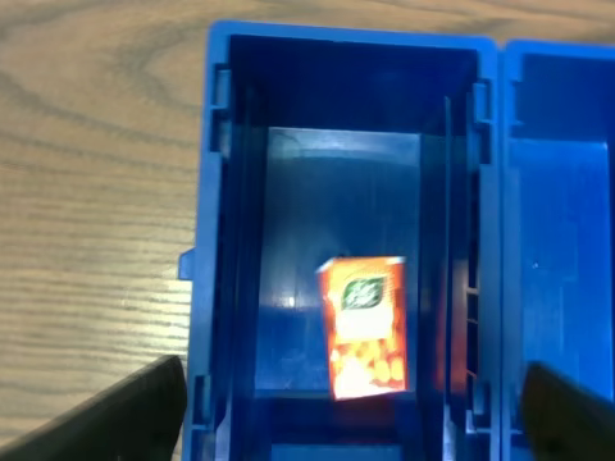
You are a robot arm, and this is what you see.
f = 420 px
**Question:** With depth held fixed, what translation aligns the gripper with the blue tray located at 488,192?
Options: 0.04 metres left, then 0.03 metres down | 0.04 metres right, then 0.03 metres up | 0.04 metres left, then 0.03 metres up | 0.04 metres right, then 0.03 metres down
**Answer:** 0.04 metres right, then 0.03 metres up

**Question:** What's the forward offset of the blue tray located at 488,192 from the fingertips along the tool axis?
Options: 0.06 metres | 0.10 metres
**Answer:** 0.06 metres

